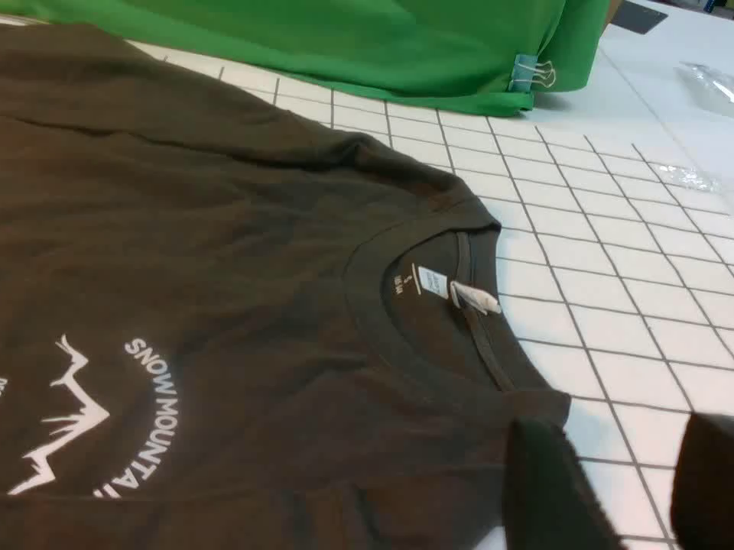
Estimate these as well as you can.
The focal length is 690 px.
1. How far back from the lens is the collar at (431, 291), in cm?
Approx. 36.8cm.
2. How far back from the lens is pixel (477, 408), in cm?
Approx. 30.8cm.
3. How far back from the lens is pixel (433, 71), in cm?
Approx. 61.1cm.
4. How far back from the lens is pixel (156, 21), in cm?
Approx. 58.4cm.
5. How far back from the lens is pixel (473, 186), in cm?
Approx. 52.0cm.
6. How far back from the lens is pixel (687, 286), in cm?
Approx. 45.0cm.
